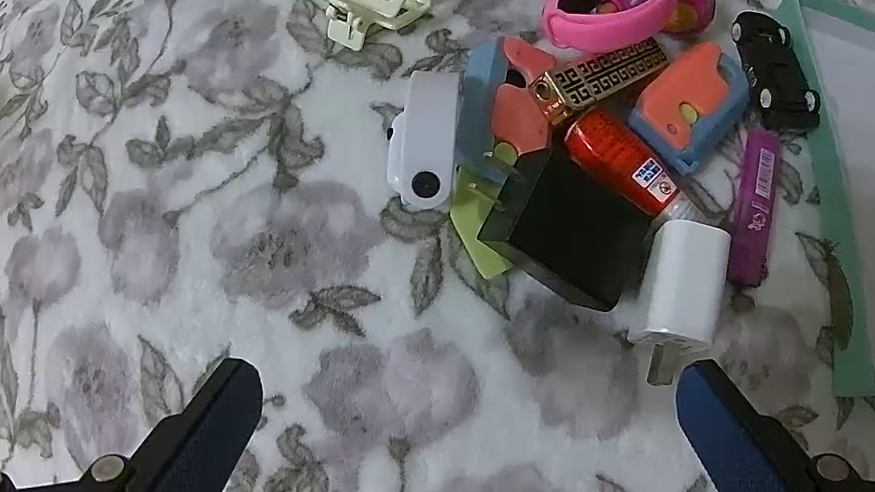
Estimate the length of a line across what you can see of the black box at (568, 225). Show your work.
Real size ~ 6.0 cm
Edge pixels: (505, 182), (638, 274)
Size in pixels = sqrt((638 - 505)**2 + (274 - 182)**2) = 162 px
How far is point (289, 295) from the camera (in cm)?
19.5
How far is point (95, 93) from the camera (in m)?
0.23
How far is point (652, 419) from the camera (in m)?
0.18
